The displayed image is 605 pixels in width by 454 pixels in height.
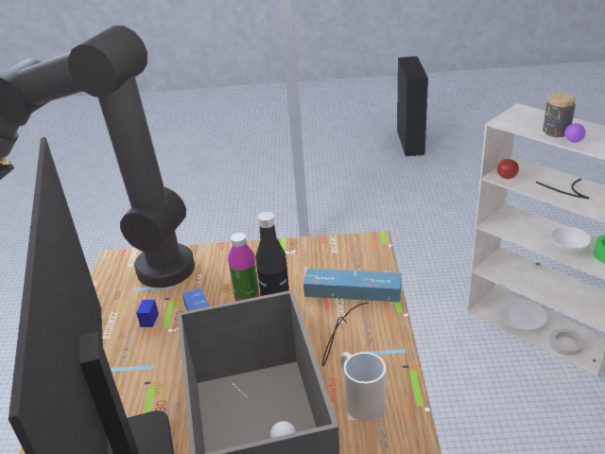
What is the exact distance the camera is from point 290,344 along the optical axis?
46.11 inches

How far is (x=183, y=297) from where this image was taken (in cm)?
132.3

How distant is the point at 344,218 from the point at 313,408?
6.720 ft

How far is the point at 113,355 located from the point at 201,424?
270 mm

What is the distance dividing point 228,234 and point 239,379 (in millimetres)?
1897

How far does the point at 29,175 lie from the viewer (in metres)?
3.670

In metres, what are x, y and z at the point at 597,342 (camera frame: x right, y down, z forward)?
(1.058, 0.415, 2.294)

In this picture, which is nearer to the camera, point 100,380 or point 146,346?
point 100,380

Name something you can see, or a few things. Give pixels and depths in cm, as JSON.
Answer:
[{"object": "bottle", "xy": [242, 269], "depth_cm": 129.4}, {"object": "mug", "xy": [364, 394], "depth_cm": 104.2}]

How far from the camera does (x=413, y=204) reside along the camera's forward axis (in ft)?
10.294

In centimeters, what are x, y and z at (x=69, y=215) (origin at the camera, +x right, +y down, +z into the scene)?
(-38.2, -1.9, 105.0)

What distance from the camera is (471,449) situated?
77.61 inches

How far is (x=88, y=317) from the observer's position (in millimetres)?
1011

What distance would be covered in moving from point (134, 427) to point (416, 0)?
12.542 feet

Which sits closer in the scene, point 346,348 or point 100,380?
point 100,380

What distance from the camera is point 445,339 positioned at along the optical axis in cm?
236.9

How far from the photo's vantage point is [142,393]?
45.79 inches

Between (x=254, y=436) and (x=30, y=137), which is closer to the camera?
(x=254, y=436)
